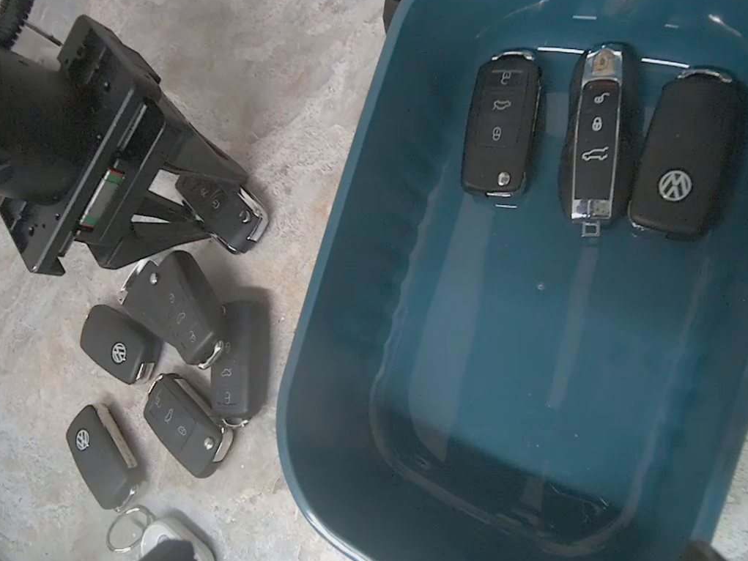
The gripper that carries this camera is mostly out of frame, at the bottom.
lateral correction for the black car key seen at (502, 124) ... right
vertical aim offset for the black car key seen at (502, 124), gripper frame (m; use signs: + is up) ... 0.04
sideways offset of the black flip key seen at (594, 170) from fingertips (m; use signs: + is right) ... 0.07
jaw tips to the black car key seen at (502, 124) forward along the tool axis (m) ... 0.18
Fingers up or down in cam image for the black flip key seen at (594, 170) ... up
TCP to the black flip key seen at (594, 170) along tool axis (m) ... 0.15
